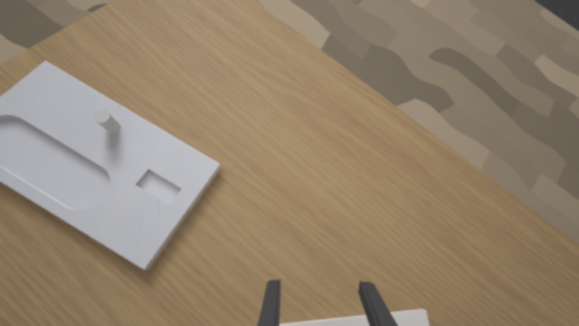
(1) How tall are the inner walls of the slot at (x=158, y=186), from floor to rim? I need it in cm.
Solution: about 0.4 cm
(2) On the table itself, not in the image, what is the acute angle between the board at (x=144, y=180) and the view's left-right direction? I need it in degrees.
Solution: about 29°
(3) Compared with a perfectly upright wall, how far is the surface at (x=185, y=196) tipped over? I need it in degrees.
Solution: about 90°
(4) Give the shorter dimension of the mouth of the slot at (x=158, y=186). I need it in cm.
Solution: about 1.3 cm
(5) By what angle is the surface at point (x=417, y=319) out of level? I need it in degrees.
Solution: about 0°
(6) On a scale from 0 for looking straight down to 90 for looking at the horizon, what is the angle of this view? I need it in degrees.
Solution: about 21°
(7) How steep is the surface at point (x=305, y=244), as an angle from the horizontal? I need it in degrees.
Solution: about 0°
